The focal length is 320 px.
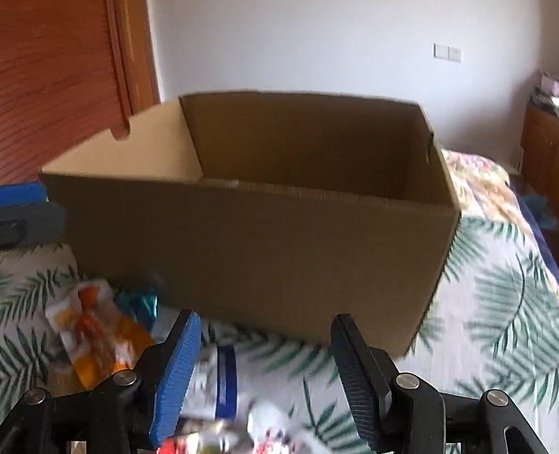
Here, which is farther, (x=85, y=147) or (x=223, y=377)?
(x=85, y=147)

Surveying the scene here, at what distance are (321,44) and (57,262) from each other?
1.845m

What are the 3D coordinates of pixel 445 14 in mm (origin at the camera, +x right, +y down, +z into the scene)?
(966, -1223, 1341)

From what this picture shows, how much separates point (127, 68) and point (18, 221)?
4.157ft

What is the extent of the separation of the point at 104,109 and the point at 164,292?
1.089 meters

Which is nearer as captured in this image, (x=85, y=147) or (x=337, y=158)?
(x=85, y=147)

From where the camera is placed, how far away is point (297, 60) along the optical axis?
5.770ft

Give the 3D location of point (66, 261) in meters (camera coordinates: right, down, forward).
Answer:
(-0.238, 0.038, 0.298)

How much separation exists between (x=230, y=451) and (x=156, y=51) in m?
2.388

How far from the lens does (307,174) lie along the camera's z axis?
389mm

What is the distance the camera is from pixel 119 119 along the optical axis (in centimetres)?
110.8

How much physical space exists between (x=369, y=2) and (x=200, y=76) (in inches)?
47.50

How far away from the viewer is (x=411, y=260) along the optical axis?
147 millimetres

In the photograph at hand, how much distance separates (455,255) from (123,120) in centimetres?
125.1

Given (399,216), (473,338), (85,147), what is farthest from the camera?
(85,147)

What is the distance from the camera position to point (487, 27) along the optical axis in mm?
1290

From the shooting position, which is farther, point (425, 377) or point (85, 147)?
point (85, 147)

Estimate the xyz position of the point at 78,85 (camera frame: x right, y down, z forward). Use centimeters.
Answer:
(-68.8, -49.7, 86.3)

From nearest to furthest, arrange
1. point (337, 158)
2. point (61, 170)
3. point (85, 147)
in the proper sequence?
point (61, 170) < point (85, 147) < point (337, 158)

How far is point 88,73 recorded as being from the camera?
891mm

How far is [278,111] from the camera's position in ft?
1.170

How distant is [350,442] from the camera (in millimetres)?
152

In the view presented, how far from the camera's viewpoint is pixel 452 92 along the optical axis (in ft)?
5.252
